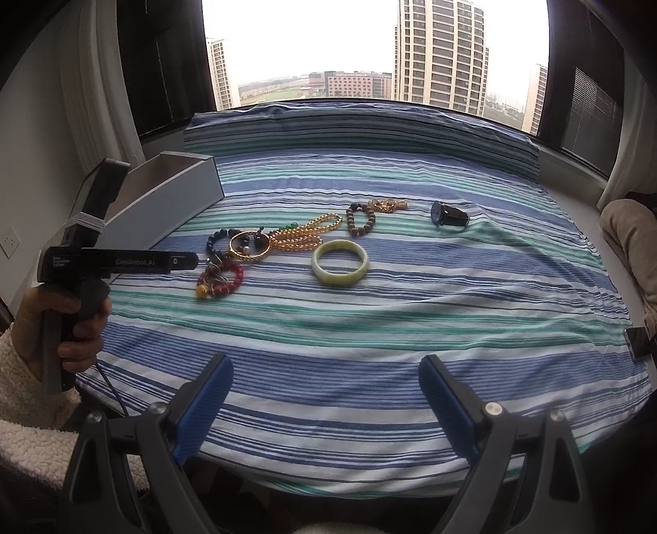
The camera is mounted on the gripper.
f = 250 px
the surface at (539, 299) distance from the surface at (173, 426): 44 centimetres
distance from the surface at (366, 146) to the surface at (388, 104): 16 centimetres
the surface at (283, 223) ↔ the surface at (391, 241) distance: 18 centimetres
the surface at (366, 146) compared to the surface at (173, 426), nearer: the surface at (173, 426)
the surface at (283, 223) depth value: 42 centimetres
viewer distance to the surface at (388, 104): 61 centimetres
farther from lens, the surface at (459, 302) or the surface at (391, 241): the surface at (391, 241)
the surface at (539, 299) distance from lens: 29 centimetres
